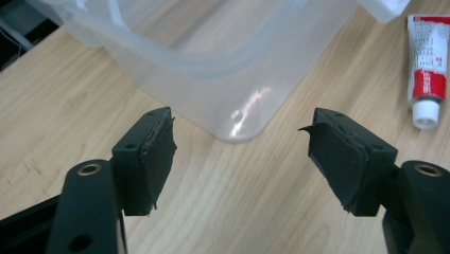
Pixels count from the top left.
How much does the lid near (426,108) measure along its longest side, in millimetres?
21 mm
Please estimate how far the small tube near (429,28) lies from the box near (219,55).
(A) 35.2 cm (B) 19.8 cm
(B)
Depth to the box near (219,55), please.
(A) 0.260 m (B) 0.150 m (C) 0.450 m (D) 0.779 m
(A)
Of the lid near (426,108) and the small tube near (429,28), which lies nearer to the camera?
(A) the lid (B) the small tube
(A)
